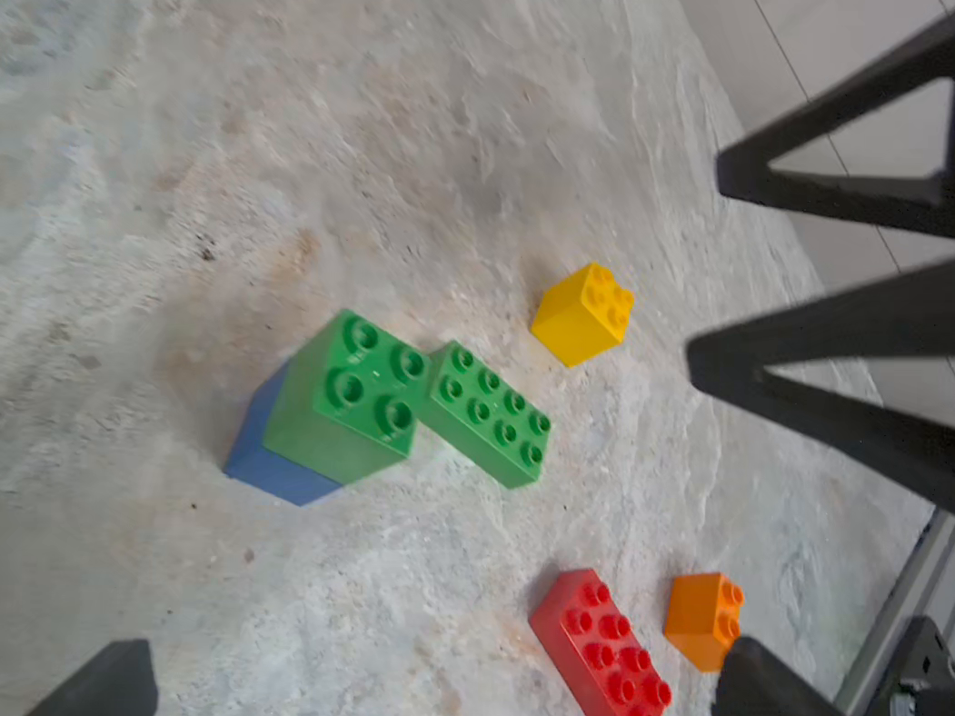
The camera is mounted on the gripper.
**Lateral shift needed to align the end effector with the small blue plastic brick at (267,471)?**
2.1 inches left or so.

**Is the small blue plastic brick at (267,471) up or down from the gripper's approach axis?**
Move down.

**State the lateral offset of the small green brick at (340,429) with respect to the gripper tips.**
My estimate is 0.9 inches left.

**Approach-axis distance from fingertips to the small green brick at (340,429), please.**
2.6 inches forward.

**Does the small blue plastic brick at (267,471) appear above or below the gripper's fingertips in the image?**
In the image, the small blue plastic brick at (267,471) is above the gripper's fingertips.

